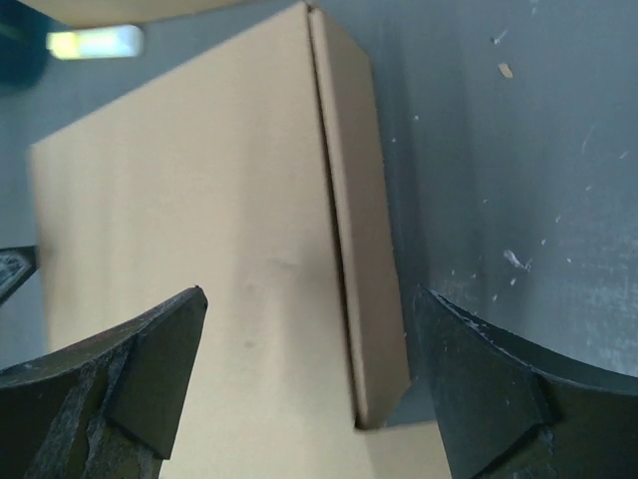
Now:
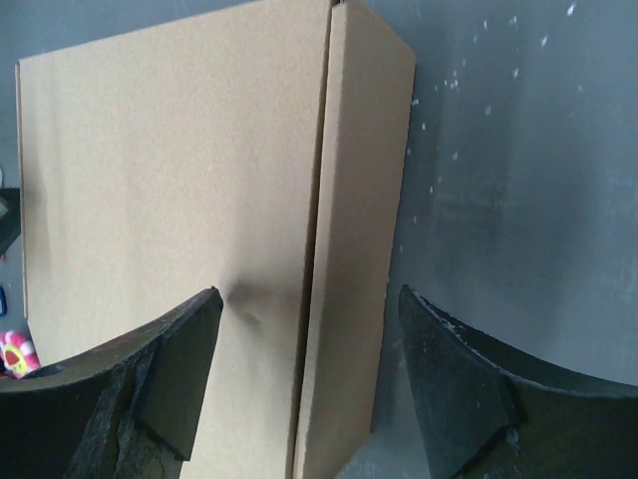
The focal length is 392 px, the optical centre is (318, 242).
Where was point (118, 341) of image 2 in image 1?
on the gripper
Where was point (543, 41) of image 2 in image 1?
[494, 297]
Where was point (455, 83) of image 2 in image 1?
hidden
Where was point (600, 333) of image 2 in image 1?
out of view
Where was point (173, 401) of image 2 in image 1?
on the gripper
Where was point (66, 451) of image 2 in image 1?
on the gripper
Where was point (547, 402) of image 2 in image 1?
on the gripper
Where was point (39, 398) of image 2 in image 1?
on the gripper
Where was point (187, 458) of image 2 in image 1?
on the gripper
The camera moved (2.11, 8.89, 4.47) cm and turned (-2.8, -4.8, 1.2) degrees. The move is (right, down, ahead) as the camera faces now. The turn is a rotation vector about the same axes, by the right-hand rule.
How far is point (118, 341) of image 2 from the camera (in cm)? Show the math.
In image 1: it moves with the camera, so can't triangulate
Depth ~ 9.3 cm
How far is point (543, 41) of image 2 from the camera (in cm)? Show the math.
In image 1: (494, 297)
Lens distortion: small
Without the rotation = (494, 297) rotated by (2.8, 4.8, -1.2) degrees = (535, 275)
Parallax in y = 275 - 41 = 234 px
Pixels from centre = 275 - 242 = 33 px
Depth = (focal length * move down - pixels from centre * move ahead) / parallax = (392 * 8.89 - 33 * 4.47) / 234 = (3484.88 - 147.51) / 234 = 3337.37 / 234 = 14.3 cm
